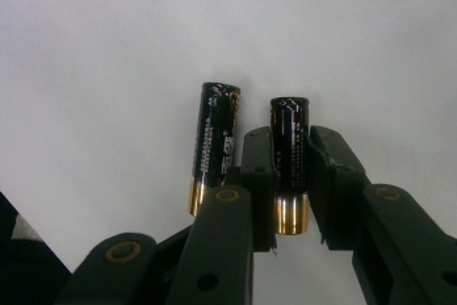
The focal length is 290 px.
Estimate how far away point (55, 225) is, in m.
0.123
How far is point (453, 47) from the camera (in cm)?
10.4
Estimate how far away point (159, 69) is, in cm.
11.3
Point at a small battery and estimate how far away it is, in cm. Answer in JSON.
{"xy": [219, 103], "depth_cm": 10.0}
